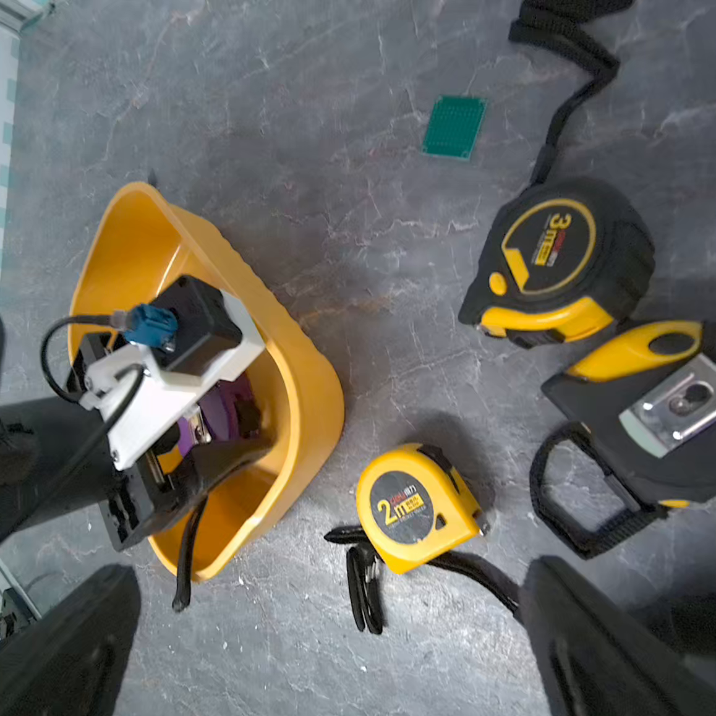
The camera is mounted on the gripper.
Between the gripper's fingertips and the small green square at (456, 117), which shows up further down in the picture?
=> the gripper's fingertips
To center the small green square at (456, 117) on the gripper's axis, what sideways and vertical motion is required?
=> right: 68mm and up: 97mm
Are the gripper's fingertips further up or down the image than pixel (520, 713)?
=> up
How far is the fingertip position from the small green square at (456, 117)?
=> ~231mm
